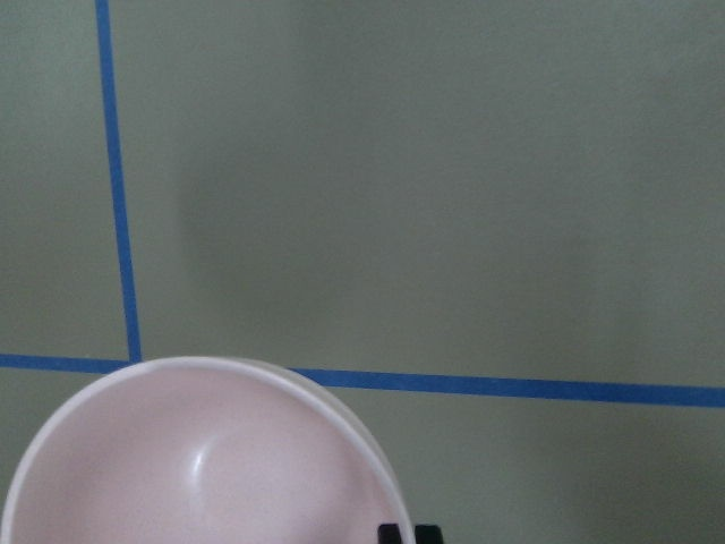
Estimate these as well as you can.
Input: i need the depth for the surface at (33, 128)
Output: 355 mm.
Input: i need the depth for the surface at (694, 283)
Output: 247 mm.
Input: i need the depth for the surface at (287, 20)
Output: 295 mm.
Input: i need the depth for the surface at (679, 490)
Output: 257 mm.
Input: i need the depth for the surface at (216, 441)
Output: 203 mm.
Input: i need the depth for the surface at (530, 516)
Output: 280 mm.
